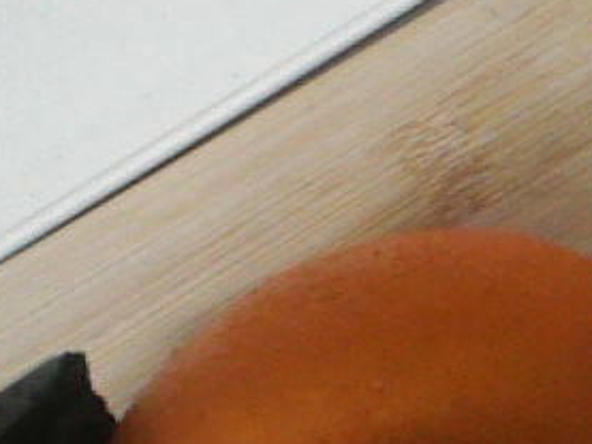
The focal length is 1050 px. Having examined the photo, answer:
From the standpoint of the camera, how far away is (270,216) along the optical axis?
0.162 m

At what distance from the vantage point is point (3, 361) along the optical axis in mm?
164

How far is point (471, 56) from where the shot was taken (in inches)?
6.39

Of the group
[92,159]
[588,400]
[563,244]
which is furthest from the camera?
[92,159]

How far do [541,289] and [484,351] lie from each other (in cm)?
1.1

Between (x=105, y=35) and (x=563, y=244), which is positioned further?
(x=105, y=35)

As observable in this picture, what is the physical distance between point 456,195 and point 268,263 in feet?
0.099

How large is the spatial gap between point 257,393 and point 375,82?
0.078 metres

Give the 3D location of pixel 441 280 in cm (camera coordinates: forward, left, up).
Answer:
(10.3, -1.4, -0.6)

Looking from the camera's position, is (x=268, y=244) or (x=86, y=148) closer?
(x=268, y=244)

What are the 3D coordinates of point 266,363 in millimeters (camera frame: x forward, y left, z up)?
(101, 3, -13)

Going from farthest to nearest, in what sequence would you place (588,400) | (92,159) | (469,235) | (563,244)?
(92,159) > (563,244) > (469,235) > (588,400)

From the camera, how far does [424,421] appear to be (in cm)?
9.1

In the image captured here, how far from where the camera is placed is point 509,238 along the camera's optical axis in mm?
114

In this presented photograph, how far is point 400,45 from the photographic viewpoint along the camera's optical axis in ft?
0.545

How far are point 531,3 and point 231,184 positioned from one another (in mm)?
55

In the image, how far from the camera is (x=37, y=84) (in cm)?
19.3

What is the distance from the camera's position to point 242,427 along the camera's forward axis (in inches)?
3.81

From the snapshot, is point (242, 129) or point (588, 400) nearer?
point (588, 400)

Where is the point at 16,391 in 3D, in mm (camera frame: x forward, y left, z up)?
(105, 26, -16)

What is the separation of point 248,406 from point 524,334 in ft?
0.086

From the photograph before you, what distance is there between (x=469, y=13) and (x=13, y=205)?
8.2 cm

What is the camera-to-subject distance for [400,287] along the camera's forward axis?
0.340ft
